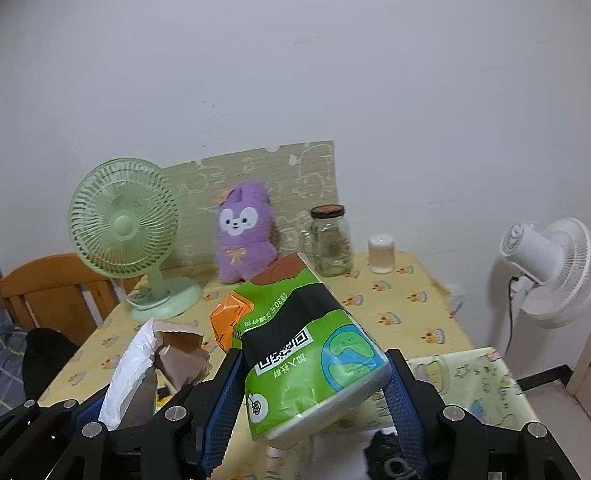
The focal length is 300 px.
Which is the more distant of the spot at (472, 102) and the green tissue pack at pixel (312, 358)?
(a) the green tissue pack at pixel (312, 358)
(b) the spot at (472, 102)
(b)
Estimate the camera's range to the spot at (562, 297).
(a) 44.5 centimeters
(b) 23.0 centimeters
(a)
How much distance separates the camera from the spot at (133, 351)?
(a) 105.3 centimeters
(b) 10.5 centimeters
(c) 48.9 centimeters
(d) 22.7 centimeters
(b)
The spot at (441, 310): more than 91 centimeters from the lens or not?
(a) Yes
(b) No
(b)
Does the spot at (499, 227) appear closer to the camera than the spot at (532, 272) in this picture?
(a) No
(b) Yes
(a)
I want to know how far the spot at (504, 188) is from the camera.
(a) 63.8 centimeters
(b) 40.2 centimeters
(a)
